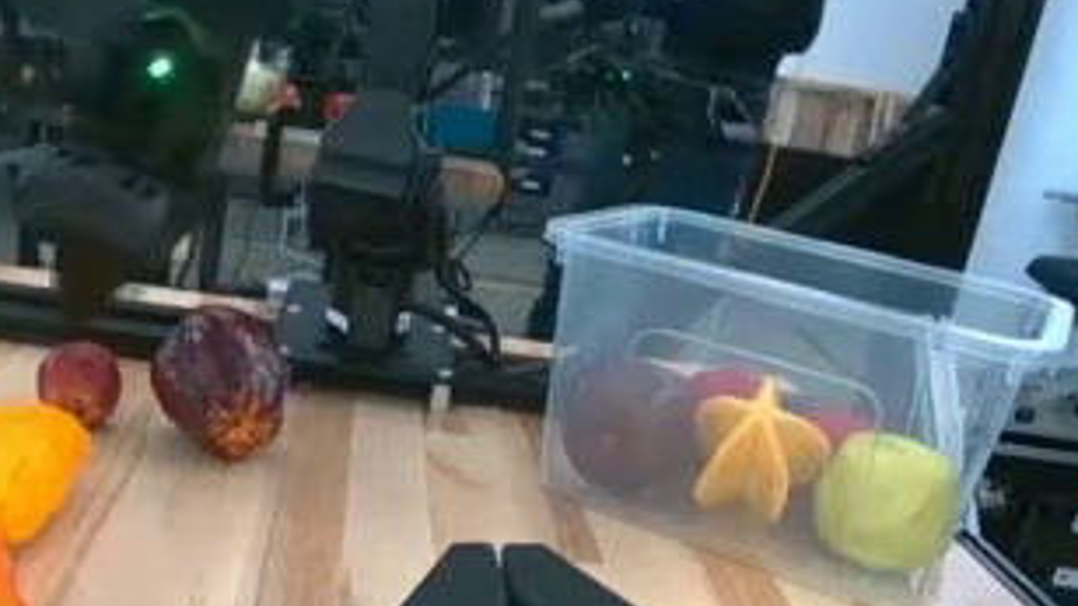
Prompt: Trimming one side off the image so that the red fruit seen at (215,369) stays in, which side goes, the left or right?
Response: Right

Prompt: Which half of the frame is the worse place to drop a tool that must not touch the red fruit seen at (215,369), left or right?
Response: Left

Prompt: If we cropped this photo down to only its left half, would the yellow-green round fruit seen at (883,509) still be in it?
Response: No

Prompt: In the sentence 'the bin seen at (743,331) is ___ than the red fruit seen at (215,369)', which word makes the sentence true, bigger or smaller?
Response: Bigger

